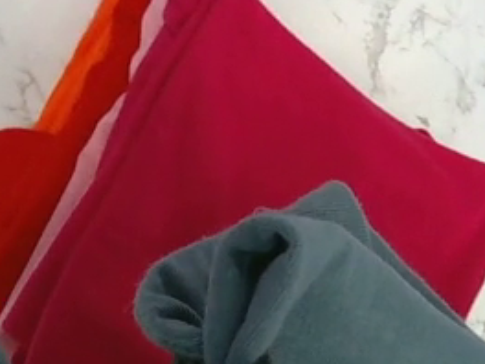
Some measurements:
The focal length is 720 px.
| the crimson red folded t-shirt @ (257, 156) z-depth | 343 mm |
| pixel (483, 223) camera depth | 399 mm |
| pixel (257, 107) depth estimate | 346 mm |
| pixel (78, 239) distance from viewpoint | 305 mm |
| direct distance the crimson red folded t-shirt @ (257, 156)–pixel (430, 239) | 111 mm |
| far object pixel (101, 307) vs pixel (116, 6) | Pixel (116, 6) |
| pixel (430, 239) z-depth | 386 mm |
